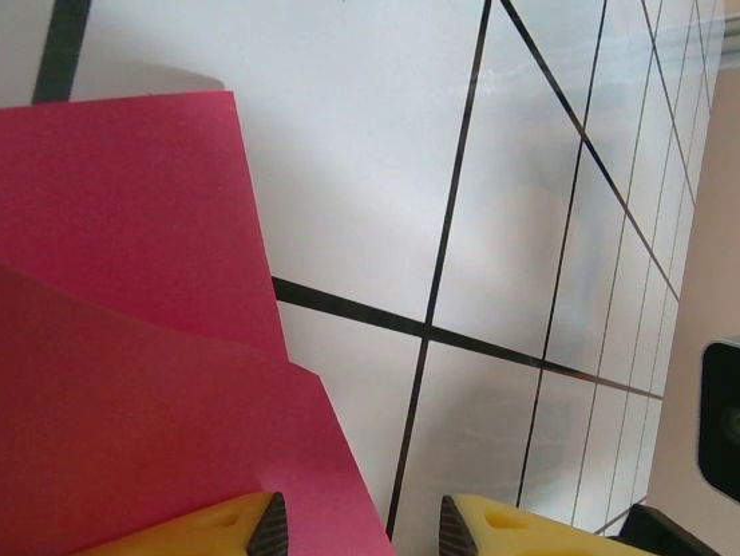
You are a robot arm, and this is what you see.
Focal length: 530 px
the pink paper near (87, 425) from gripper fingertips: 5 centimeters
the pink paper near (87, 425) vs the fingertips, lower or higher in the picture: higher
